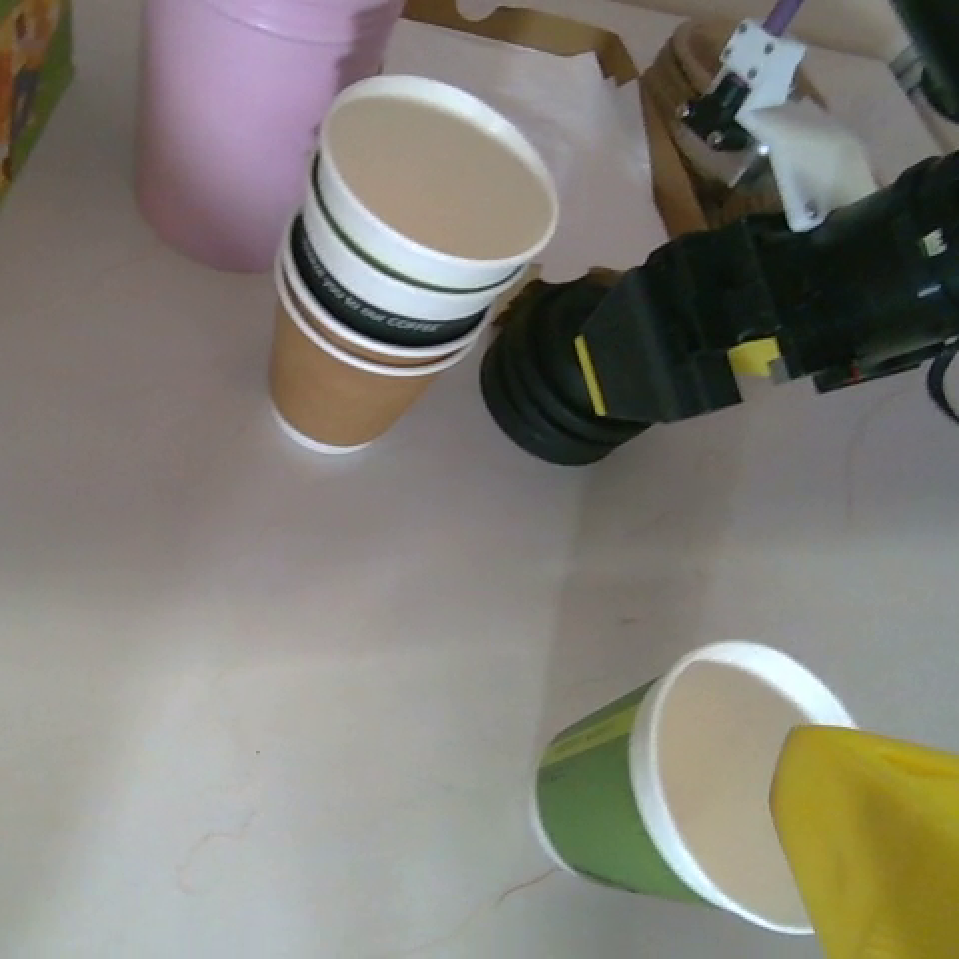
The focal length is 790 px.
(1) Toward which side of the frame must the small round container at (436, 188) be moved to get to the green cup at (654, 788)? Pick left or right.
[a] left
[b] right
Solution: b
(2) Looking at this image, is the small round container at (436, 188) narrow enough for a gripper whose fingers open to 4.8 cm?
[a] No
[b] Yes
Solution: a
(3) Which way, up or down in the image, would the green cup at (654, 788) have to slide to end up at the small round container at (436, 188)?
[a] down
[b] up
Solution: b
